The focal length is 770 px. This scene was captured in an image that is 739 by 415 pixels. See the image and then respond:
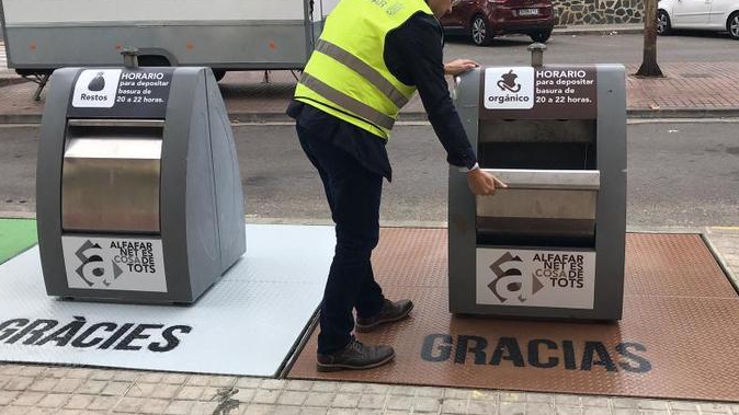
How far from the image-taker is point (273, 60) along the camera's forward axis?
10.8 m

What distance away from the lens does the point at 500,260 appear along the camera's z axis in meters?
3.72

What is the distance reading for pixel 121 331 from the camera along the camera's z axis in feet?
12.9

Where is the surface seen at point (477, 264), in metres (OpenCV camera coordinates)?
(0.52, 0.28, 3.74)

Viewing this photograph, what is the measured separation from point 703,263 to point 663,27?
16.0m

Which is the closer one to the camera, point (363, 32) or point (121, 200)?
point (363, 32)

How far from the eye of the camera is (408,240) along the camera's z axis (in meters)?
5.17

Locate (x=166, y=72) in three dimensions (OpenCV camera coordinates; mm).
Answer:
(-1072, -713, 4118)

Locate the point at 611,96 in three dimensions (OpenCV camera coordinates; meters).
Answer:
(1.13, -0.52, 3.55)

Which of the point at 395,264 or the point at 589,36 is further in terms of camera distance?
the point at 589,36

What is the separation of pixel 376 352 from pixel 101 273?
1630 mm

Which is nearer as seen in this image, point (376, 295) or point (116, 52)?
point (376, 295)

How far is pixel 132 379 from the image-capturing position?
347 centimetres

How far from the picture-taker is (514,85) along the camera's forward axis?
3.62m

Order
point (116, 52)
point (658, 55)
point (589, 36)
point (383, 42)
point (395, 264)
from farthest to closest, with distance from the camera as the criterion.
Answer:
point (589, 36) > point (658, 55) > point (116, 52) > point (395, 264) > point (383, 42)

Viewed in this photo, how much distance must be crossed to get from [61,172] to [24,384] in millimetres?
1172

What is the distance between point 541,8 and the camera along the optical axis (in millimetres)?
16969

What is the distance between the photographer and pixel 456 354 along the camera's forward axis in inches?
141

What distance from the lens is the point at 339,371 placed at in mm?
3468

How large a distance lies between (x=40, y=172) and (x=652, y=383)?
126 inches

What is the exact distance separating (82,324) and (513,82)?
2.48 meters

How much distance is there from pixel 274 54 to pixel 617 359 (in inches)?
322

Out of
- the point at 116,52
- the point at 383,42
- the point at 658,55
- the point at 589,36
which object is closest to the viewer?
the point at 383,42
